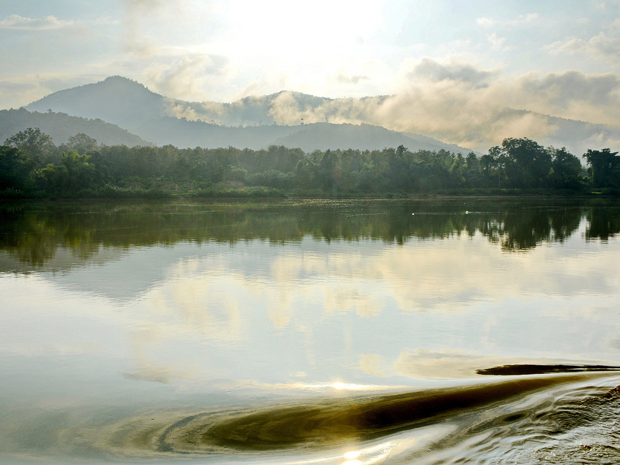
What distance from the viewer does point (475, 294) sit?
9.76 metres

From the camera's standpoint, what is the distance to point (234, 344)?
22.5 ft

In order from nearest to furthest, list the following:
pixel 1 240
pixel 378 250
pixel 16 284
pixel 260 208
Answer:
pixel 16 284, pixel 378 250, pixel 1 240, pixel 260 208

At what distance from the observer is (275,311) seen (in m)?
8.43

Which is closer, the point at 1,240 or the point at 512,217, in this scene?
the point at 1,240

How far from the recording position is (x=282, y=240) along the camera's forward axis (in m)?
18.7

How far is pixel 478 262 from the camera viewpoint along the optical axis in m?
13.6

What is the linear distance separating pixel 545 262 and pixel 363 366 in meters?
9.73

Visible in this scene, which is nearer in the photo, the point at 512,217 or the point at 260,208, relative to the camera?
the point at 512,217

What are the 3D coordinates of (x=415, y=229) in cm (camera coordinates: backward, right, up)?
(-2322, 515, 13)

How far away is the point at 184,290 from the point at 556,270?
30.5 ft

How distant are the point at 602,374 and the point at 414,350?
2.25m

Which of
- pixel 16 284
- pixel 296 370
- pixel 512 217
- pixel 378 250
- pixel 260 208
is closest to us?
pixel 296 370

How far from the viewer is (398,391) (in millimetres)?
5366

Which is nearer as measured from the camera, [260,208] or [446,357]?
[446,357]

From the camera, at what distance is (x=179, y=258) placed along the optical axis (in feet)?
46.9

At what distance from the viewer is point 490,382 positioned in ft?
18.2

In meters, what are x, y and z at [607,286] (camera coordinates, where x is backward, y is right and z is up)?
(-10.54, 6.60, -1.21)

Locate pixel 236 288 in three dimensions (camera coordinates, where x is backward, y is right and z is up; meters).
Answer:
(-10.24, -1.57, -1.20)

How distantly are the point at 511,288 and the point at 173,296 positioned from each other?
7.12 m

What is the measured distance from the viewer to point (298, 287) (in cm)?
1035

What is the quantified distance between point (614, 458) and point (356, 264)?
9.51 m

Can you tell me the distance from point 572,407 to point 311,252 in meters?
11.0
